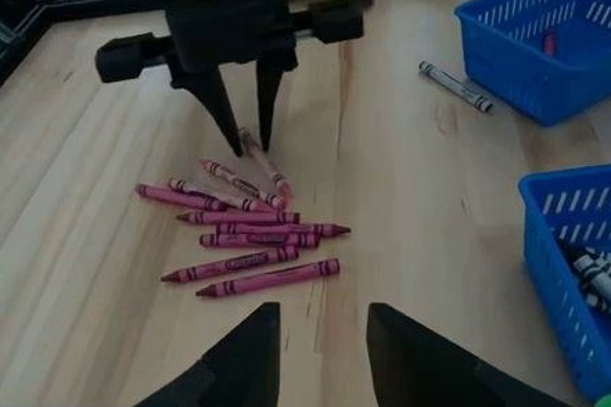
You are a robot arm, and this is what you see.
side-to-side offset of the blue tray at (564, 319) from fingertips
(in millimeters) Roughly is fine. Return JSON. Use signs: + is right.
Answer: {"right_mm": 120}
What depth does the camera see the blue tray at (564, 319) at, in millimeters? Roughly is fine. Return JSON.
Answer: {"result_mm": 209}
